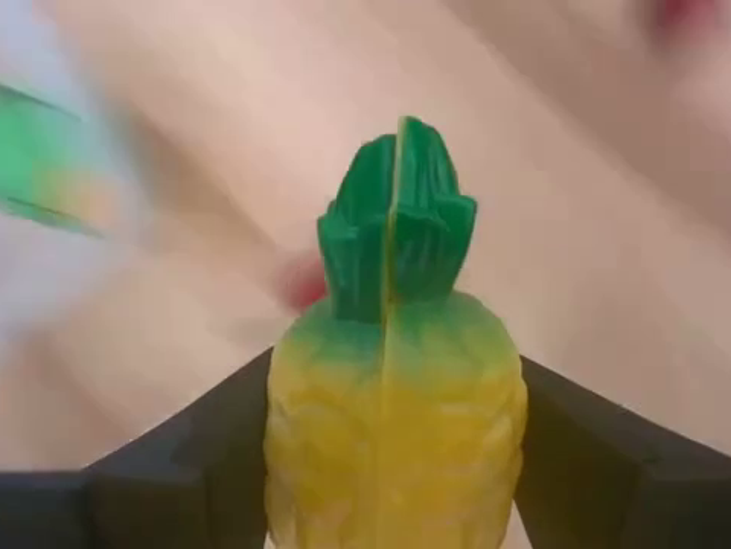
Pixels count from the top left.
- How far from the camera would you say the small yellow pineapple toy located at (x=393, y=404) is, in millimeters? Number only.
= 70
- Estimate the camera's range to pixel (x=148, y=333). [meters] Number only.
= 0.234
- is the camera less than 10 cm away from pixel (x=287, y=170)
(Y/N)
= N
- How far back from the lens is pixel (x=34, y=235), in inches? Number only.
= 9.5
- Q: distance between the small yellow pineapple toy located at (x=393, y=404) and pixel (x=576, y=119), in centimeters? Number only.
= 14.9
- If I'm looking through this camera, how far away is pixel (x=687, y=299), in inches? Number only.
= 7.0
